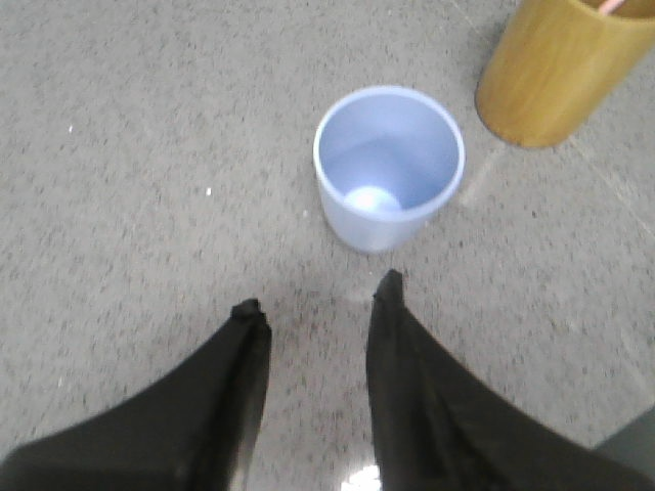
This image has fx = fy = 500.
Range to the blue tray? I can't answer that: there isn't a blue tray in the photo.
In this picture, how far from the camera is the bamboo holder? 301 millimeters
For this image, is the surface at [544, 163] less than 180 millimeters away from the camera? True or false? false
Q: distance between the surface at [151, 394] and the surface at [148, 267]? 288 millimeters
